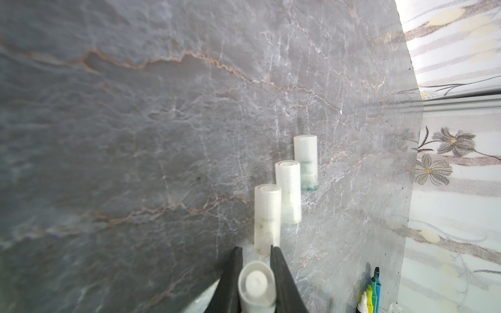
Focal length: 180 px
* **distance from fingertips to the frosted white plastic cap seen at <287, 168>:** 2 inches.
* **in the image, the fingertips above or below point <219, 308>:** Above.
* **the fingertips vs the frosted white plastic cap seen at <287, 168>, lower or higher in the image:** Lower.
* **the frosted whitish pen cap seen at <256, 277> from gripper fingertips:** 1 inch.
